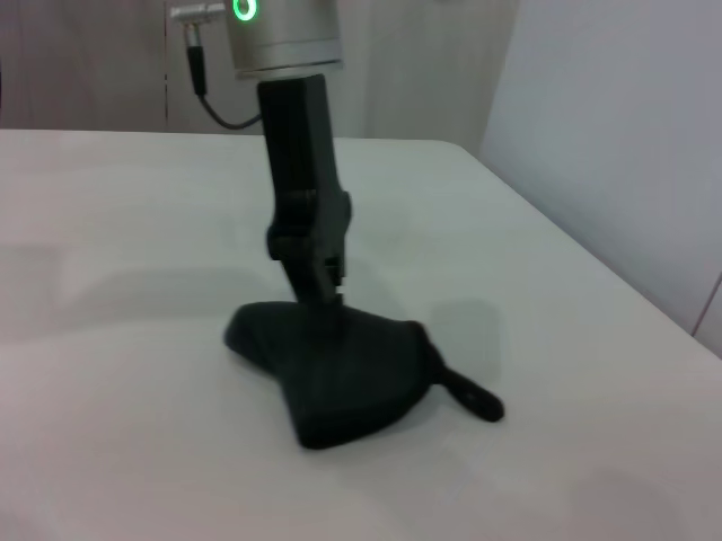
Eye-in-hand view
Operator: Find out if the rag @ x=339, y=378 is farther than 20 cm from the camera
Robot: yep
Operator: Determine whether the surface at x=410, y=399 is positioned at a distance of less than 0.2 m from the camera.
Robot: nope
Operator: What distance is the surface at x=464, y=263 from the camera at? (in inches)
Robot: 22.8 in
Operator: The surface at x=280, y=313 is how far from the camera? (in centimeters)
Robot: 42.1 cm
